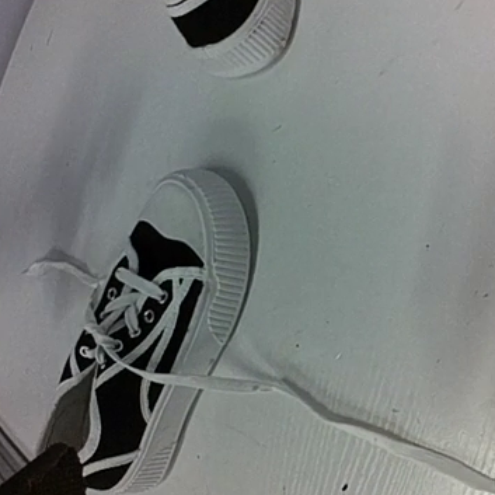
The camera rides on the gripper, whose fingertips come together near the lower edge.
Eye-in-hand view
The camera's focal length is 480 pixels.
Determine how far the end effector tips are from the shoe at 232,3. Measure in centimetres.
28.6 cm
